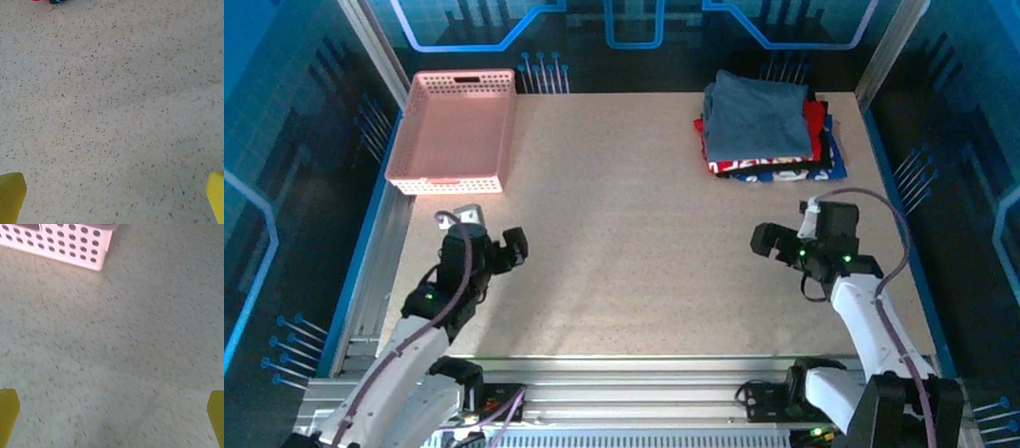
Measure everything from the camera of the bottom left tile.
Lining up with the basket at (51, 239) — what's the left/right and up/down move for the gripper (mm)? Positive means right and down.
[-82, -65]
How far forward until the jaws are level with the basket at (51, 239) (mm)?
206
